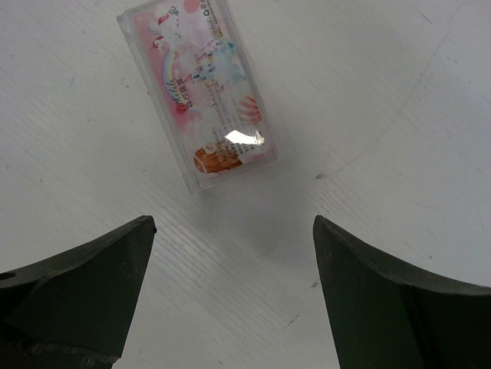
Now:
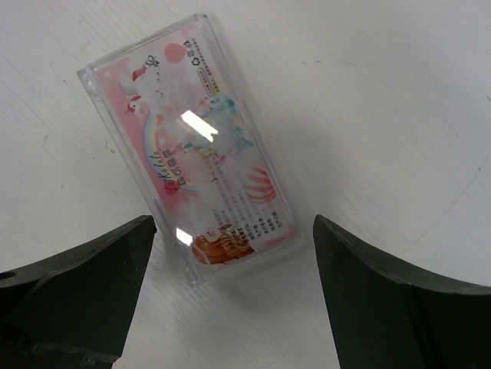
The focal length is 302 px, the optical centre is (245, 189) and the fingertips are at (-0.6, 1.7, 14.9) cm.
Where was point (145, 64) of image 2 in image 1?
[168, 13]
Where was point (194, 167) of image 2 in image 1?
[200, 94]
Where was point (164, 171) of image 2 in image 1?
[177, 95]
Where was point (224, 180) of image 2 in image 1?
[222, 105]
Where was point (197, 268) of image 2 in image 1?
[196, 176]
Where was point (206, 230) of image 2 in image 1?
[205, 144]
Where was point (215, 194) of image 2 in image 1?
[215, 115]
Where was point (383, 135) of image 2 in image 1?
[344, 56]
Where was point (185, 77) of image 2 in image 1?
[197, 24]
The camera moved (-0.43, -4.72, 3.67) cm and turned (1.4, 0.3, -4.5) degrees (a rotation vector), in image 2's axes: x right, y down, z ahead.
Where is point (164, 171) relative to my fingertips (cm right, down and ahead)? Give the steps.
Same point in image 1: (177, 95)
Lens distortion: small
Corrected for the turn = (177, 95) rotated by (-1.4, -0.3, 4.5) degrees = (183, 98)
Parallax in y = 98 - 171 = -73 px
Pixels from centre = 98 - 189 = -91 px
Depth = (focal length * move down - pixels from centre * move ahead) / parallax = (302 * (-4.72) - (-91) * 3.67) / (-73) = (-1425.44 - (-333.97)) / (-73) = -1091.47 / (-73) = 15.0 cm
Right of the camera = (x - centre x) * depth / focal length = (164 - 245) * 15.0 / 302 = -4.0 cm
Down from the camera = (y - centre y) * depth / focal length = (171 - 189) * 15.0 / 302 = -0.9 cm
From the fingertips = (right, down, depth) - fingertips = (-4.0, -0.9, 15.0) - (-0.6, 1.7, 14.9) = (-3.4, -2.6, 0.1) cm
Between the fingers? no
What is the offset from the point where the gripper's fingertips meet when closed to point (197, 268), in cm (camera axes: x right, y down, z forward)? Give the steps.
Same point in image 1: (196, 176)
Lens distortion: small
Corrected for the turn = (196, 176) rotated by (-1.4, -0.3, 4.5) degrees = (195, 180)
Parallax in y = 180 - 268 = -88 px
Pixels from centre = 180 - 189 = -9 px
Depth = (focal length * move down - pixels from centre * move ahead) / parallax = (302 * (-4.72) - (-9) * 3.67) / (-88) = (-1425.44 - (-33.03)) / (-88) = -1392.41 / (-88) = 15.8 cm
Right of the camera = (x - centre x) * depth / focal length = (197 - 245) * 15.8 / 302 = -2.5 cm
Down from the camera = (y - centre y) * depth / focal length = (268 - 189) * 15.8 / 302 = 4.1 cm
From the fingertips = (right, down, depth) - fingertips = (-2.5, 4.1, 15.8) - (-0.6, 1.7, 14.9) = (-1.9, 2.4, 0.9) cm
Between the fingers? no
